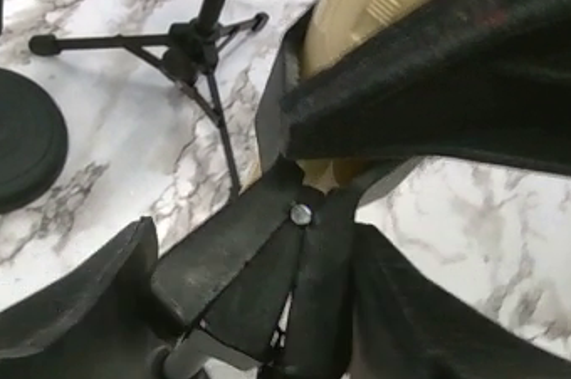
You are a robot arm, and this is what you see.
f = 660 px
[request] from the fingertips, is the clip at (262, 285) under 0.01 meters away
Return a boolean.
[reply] false
